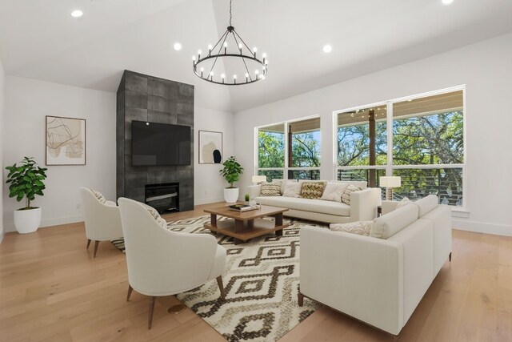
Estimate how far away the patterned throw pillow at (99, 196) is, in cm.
326.2
